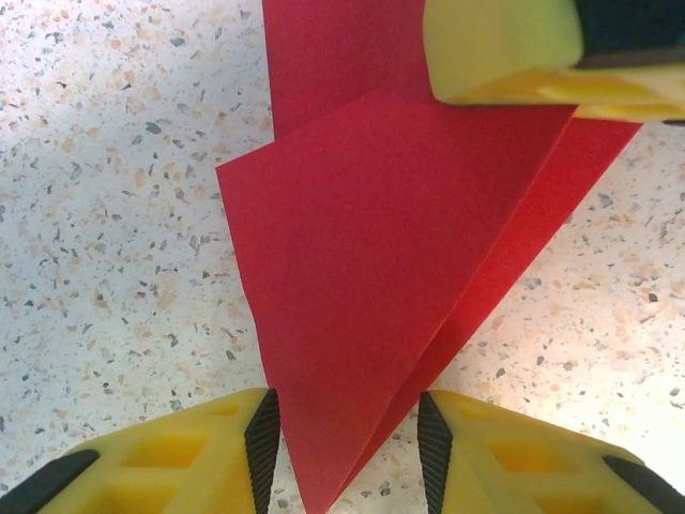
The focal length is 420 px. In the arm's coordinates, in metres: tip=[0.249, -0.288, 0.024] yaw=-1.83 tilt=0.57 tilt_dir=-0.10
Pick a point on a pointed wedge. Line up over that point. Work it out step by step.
Pointed wedge: pixel (385, 235)
Spot straight below the gripper: (348, 409)
Gap right in the picture ≈ 0.009 m
Gap up in the picture ≈ 0.037 m
Picture right, in the arm's axes = (cos(yaw), sin(yaw)) = (cos(-1.83), sin(-1.83)) = (-0.256, -0.967)
Picture up, in the arm's axes = (-sin(yaw), cos(yaw)) = (0.967, -0.256)
Move = gap right × picture right + gap up × picture up = 0.009 × (-0.256, -0.967) + 0.037 × (0.967, -0.256) = (0.033, -0.018) m
New position = tip + move = (0.249, -0.288) + (0.033, -0.018) = (0.282, -0.306) m
Distance to move = √(0.033² + (-0.018)²) = 0.038 m
Lined up before the move (within 0.02 m)? 0.038 ≥ 0.02, so no
